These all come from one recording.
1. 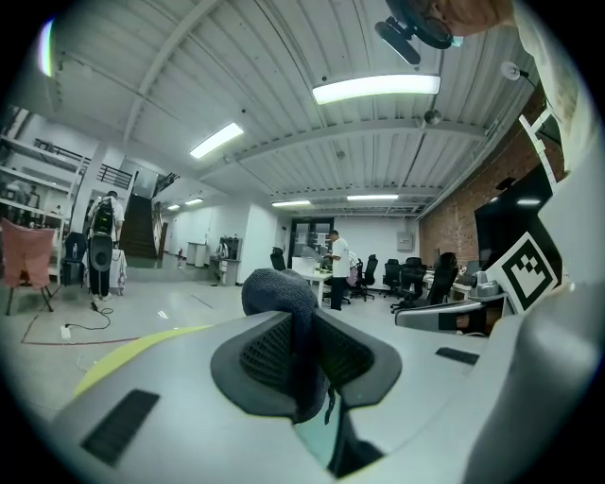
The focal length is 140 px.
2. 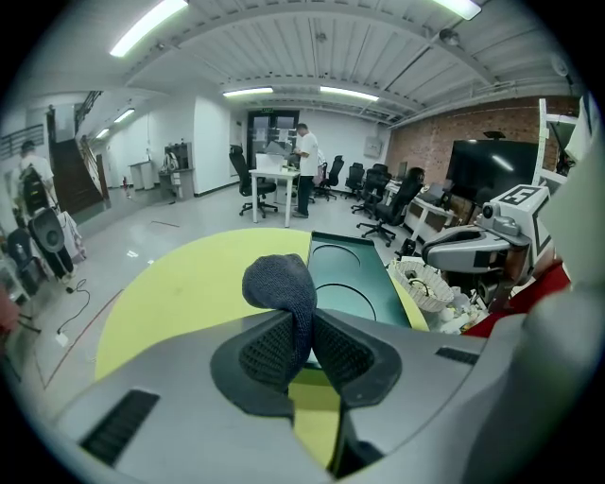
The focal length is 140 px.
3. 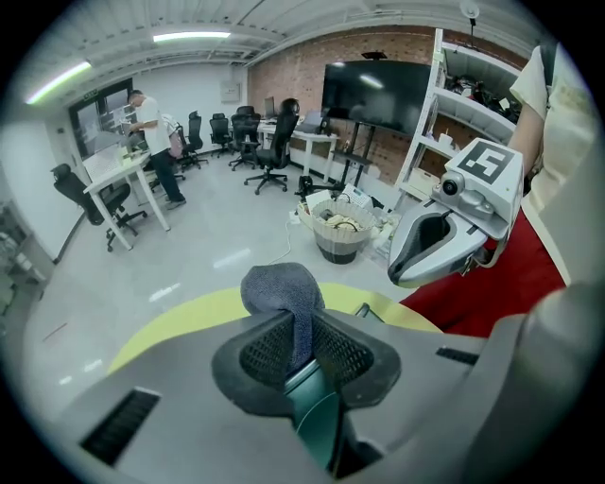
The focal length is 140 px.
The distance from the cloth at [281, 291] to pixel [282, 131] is 6.1 ft.
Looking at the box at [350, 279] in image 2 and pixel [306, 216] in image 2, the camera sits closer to the box at [350, 279] in image 2.
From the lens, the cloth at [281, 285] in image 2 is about 0.3 ft away.
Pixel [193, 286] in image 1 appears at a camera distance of 9.2 ft.
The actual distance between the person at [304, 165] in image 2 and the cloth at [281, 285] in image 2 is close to 7.8 ft.
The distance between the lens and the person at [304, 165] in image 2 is 7.0 ft.
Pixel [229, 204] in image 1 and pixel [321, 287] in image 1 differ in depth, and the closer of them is pixel [321, 287] in image 1.
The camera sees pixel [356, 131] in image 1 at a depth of 5.5 ft.
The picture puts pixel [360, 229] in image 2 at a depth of 7.9 ft.
